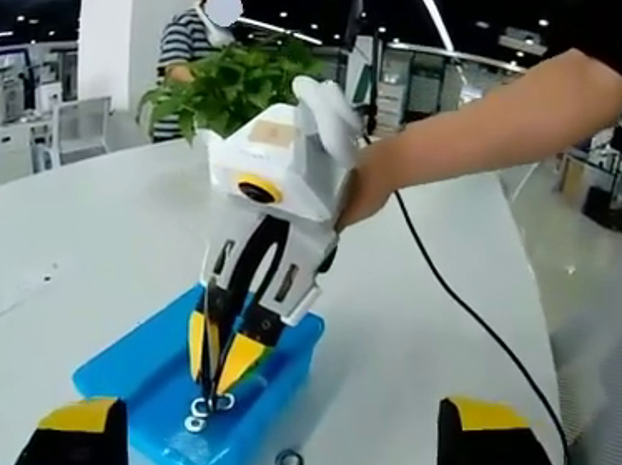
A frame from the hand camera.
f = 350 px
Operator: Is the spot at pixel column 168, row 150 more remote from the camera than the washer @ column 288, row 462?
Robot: Yes.
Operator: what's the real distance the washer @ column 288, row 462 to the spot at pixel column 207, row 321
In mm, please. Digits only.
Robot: 116
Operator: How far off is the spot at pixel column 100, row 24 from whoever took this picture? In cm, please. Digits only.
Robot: 249.9
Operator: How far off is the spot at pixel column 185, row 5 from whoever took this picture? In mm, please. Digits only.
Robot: 2813
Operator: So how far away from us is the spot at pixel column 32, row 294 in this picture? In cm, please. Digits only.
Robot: 31.7
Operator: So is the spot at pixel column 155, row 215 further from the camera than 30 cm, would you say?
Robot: Yes.
